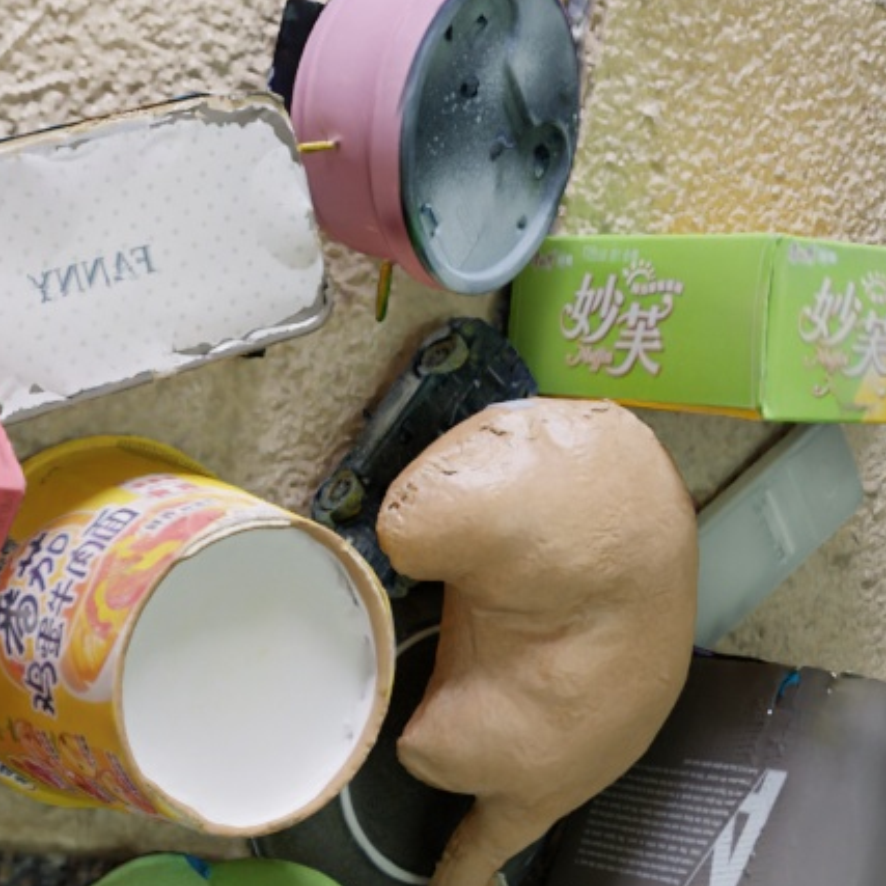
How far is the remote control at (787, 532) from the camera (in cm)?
90.1
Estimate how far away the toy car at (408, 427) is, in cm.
75.5
